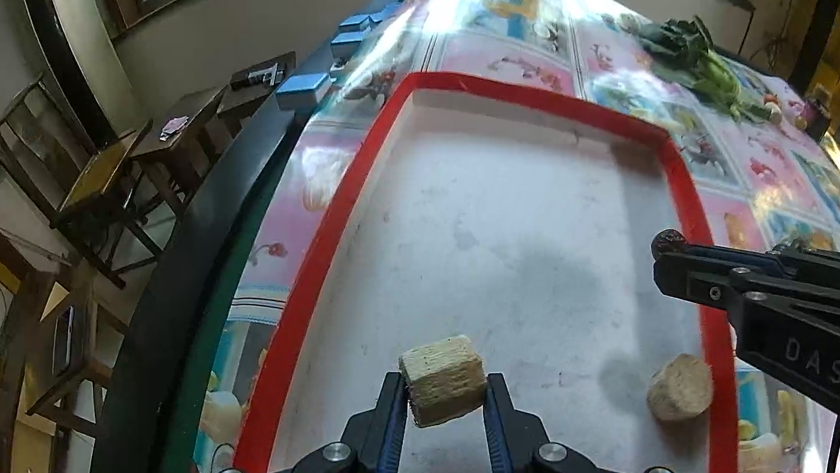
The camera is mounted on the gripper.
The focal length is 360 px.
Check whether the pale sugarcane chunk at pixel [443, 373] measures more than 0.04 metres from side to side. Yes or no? No.
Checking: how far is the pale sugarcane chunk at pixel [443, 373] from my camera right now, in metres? Maybe 0.112 metres.
